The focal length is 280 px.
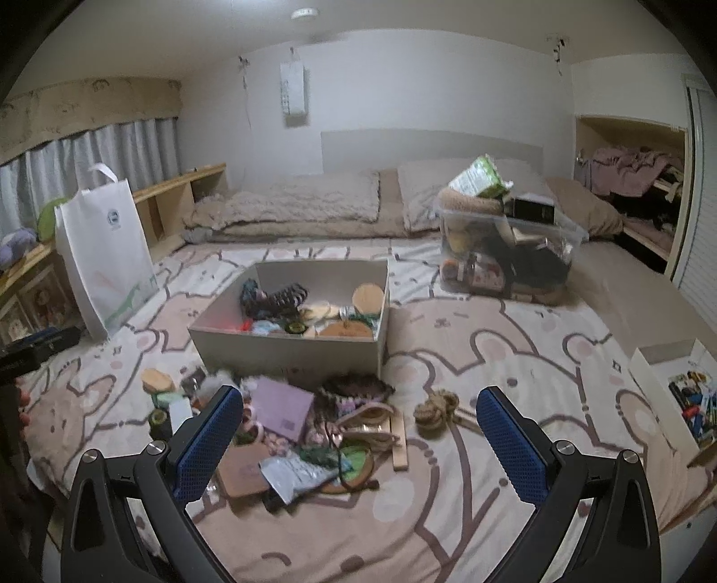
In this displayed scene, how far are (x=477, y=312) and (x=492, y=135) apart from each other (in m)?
1.088

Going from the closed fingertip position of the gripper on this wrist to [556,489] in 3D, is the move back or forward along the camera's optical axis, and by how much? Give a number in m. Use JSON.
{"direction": "back", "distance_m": 0.083}

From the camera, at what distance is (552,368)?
39.9 cm

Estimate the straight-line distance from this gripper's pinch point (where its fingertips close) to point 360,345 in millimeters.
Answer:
212

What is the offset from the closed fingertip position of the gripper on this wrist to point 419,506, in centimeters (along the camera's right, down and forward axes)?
(6.4, 18.5, 11.9)

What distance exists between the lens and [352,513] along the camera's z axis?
9.68 inches

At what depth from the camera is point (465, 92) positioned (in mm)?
963

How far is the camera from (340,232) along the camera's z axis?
3.195ft

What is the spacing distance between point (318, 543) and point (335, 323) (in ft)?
1.229

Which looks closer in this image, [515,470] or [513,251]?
[515,470]

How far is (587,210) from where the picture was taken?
33.90 inches

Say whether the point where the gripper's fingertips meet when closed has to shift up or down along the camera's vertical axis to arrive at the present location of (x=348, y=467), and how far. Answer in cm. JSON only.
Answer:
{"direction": "down", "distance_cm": 15.4}

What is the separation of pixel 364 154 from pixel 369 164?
55 mm

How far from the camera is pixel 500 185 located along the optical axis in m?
0.493

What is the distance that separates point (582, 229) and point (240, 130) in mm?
1541

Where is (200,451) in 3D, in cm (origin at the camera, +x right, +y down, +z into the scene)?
(-5.2, 4.6, 6.9)

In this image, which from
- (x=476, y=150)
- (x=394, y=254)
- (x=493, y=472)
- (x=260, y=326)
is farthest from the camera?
(x=476, y=150)

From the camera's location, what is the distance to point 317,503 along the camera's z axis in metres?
0.257

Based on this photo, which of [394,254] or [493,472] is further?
[394,254]

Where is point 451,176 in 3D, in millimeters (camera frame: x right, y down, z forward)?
(360, -531, 979)

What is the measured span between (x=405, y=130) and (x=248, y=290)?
109.3cm

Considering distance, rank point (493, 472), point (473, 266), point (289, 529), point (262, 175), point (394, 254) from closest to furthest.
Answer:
point (289, 529) → point (493, 472) → point (473, 266) → point (394, 254) → point (262, 175)

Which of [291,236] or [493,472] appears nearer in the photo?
[493,472]

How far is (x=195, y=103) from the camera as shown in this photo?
1030 mm

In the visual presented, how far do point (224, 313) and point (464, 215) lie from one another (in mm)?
517

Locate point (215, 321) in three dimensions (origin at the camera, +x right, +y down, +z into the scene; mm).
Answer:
(-268, 25, 457)

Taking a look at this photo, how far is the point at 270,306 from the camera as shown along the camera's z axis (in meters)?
0.545
